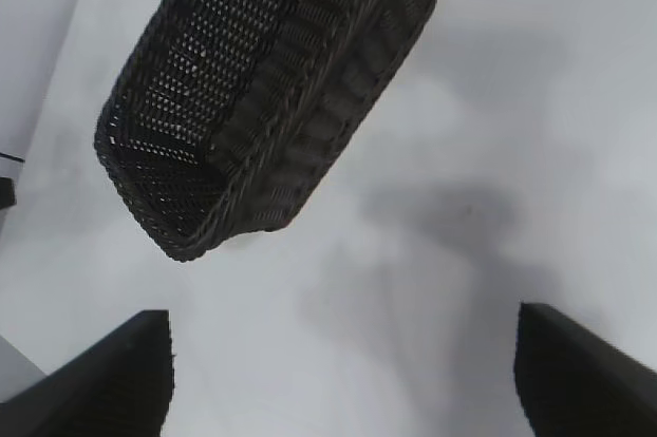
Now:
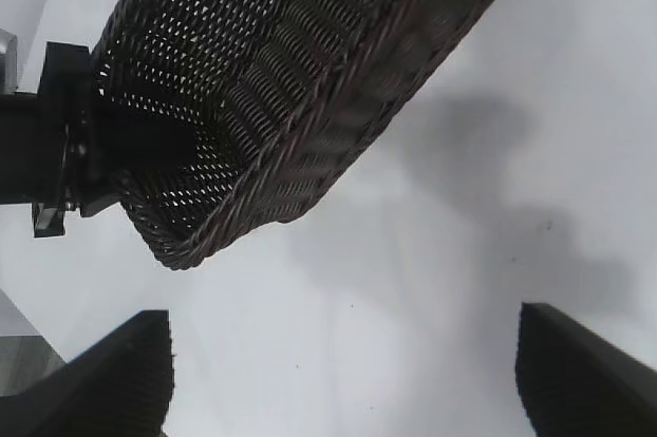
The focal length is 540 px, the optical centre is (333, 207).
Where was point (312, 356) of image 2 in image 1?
[302, 339]
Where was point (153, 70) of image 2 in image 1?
[153, 120]
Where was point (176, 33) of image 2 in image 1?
[172, 88]
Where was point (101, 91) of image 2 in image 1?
[112, 138]
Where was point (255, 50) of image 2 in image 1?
[237, 99]
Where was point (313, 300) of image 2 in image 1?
[300, 292]
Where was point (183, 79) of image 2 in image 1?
[178, 127]
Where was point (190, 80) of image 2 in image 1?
[184, 128]
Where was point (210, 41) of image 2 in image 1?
[200, 94]
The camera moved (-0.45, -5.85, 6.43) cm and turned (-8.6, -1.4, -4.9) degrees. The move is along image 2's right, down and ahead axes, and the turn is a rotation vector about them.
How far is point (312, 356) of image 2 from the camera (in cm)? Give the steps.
In image 1: (302, 339)
Lens distortion: small
With the camera's turn undone = (302, 339) rotated by (8.6, 1.4, 4.9) degrees = (308, 253)
Shift in y = 253 - 356 = -103 px
Pixels from centre = 253 - 207 = 46 px
Depth = (focal length * move down - pixels from centre * move ahead) / shift = (540 * (-5.85) - 46 * 6.43) / (-103) = (-3159 - 295.78) / (-103) = -3454.78 / (-103) = 33.5 cm
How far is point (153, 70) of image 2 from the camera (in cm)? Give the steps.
In image 1: (153, 120)
Lens distortion: small
With the camera's turn undone = (153, 120) rotated by (8.6, 1.4, 4.9) degrees = (173, 20)
Shift in y = 20 - 70 = -50 px
Pixels from centre = 20 - 207 = -187 px
Depth = (focal length * move down - pixels from centre * move ahead) / shift = (540 * (-5.85) - (-187) * 6.43) / (-50) = (-3159 - (-1202.41)) / (-50) = -1956.59 / (-50) = 39.1 cm
